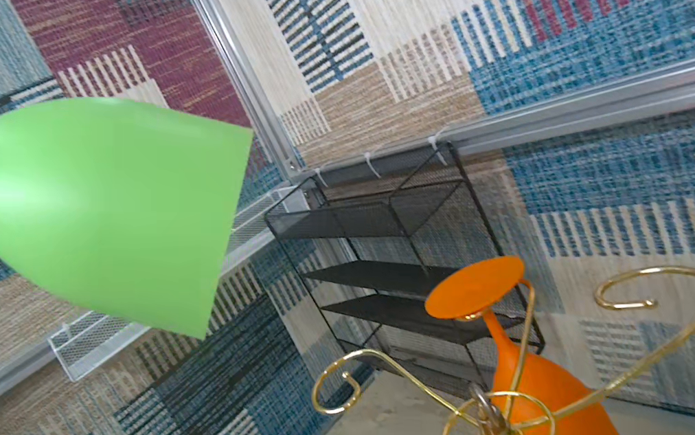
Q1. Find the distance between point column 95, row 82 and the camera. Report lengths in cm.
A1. 70.7

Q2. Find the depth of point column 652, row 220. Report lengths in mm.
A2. 524

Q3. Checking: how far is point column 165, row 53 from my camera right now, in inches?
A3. 30.8

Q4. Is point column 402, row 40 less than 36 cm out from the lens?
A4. no

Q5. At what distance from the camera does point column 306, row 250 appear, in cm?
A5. 93.2

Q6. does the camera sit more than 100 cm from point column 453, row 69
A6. no

